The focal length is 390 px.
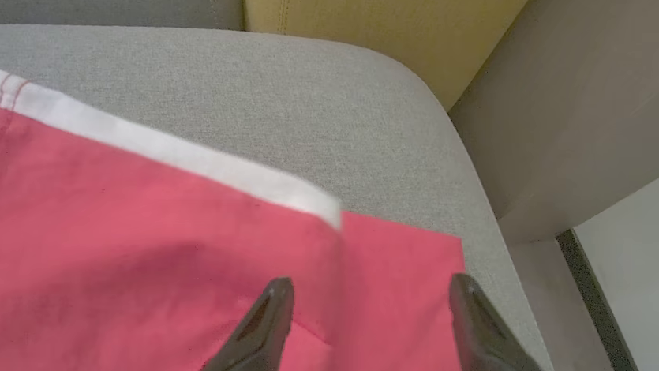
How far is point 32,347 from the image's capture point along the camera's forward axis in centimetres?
17.1

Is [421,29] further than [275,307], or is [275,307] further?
[421,29]

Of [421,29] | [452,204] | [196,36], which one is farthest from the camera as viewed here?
[421,29]

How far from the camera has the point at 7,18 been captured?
1.320ft

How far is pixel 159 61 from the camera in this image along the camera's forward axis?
12.09 inches

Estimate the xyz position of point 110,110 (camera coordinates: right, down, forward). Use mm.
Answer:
(-135, -45, 263)

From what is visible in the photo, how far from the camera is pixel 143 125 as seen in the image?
0.259 metres

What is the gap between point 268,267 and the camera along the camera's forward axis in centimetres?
19.1

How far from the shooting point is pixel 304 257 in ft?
0.652

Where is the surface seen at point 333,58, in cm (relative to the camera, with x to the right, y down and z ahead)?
(0.4, -11.1, 37.2)

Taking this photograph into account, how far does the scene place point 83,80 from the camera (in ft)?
0.906

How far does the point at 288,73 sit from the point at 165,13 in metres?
0.193

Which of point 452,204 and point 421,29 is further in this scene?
point 421,29

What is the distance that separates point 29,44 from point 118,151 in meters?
0.117

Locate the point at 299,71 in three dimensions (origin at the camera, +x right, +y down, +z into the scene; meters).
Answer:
(-0.024, -0.092, 0.344)

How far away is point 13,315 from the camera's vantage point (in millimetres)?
176

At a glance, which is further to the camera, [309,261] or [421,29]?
[421,29]

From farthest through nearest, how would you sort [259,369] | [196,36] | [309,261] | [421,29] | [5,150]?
1. [421,29]
2. [196,36]
3. [5,150]
4. [309,261]
5. [259,369]

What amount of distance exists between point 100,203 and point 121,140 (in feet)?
0.151

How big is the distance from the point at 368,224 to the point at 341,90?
0.466 ft

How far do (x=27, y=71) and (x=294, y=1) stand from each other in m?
0.247

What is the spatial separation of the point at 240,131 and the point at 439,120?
182 millimetres

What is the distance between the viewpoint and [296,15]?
1.428ft
